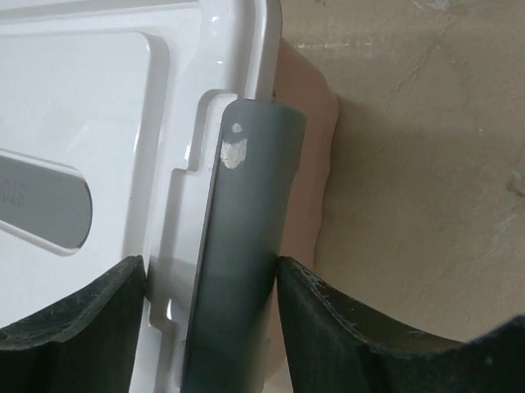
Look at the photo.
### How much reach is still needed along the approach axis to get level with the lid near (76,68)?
Close to 8.2 centimetres.

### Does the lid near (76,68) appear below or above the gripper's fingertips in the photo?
The lid near (76,68) appears above the gripper's fingertips in the photo.

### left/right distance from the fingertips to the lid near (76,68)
My estimate is 5.8 centimetres to the left.

